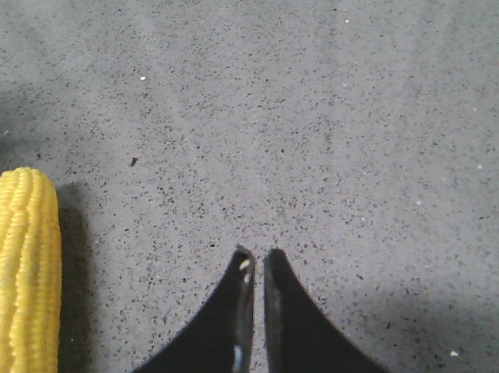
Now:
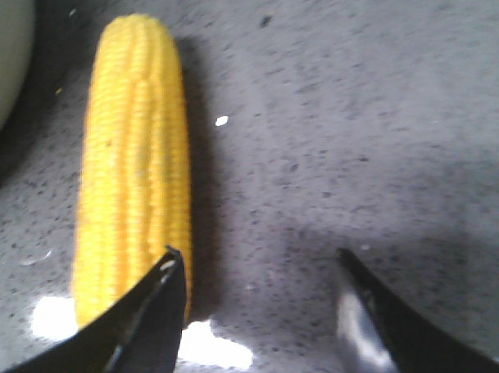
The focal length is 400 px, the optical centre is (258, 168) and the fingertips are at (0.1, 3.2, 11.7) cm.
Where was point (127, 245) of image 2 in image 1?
out of view
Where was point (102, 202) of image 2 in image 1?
out of view
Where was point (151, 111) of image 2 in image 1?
[22, 232]
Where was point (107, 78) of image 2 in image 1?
out of view
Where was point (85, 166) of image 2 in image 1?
out of view
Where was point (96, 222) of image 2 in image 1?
out of view
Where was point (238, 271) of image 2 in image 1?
[108, 367]
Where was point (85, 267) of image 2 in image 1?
out of view
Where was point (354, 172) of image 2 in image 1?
[205, 257]
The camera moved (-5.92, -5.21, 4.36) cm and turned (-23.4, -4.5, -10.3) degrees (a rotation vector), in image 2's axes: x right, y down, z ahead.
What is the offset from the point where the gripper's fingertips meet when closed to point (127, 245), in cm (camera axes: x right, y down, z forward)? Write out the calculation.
In image 1: out of view, so can't triangulate
Depth ≈ 15.4 cm
Right of the camera = (x − centre x) × depth / focal length = (127 − 258) × 15.4 / 400 = -5.0 cm
Down from the camera = (y − centre y) × depth / focal length = (245 − 168) × 15.4 / 400 = 3.0 cm
From the fingertips = (right, down, depth) − fingertips = (-5.0, 3.0, 15.4) − (0.1, 3.2, 11.7) = (-5.1, -0.2, 3.7) cm
Would the fingertips close on that exact spot? no
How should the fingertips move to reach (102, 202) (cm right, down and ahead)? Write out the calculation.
In image 1: out of view, so can't triangulate
Depth ≈ 16.0 cm
Right of the camera = (x − centre x) × depth / focal length = (102 − 258) × 16.0 / 400 = -6.2 cm
Down from the camera = (y − centre y) × depth / focal length = (202 − 168) × 16.0 / 400 = 1.4 cm
From the fingertips = (right, down, depth) − fingertips = (-6.2, 1.4, 16.0) − (0.1, 3.2, 11.7) = (-6.3, -1.8, 4.3) cm
Would the fingertips close on that exact spot? no
